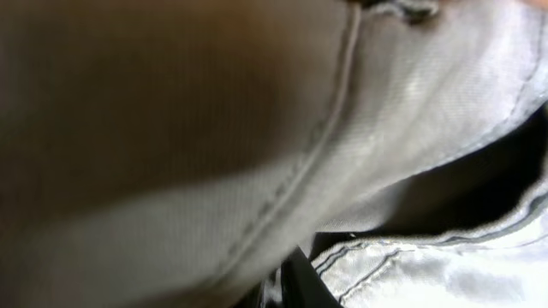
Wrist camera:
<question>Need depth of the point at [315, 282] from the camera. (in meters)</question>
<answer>0.064 meters</answer>
